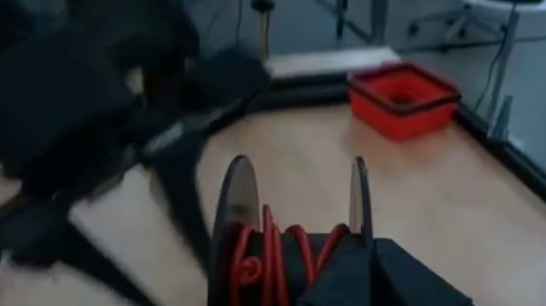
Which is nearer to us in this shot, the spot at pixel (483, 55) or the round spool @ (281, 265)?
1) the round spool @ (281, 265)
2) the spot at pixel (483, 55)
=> 1
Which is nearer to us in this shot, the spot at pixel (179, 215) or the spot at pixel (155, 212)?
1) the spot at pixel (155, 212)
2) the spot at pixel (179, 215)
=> 2
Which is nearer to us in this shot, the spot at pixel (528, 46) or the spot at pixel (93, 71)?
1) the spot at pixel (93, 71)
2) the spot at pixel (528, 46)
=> 1
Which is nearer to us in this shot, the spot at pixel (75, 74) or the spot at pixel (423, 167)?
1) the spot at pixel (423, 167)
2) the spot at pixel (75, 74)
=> 2
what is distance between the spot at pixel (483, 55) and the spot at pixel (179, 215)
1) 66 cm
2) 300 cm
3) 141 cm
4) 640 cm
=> 2
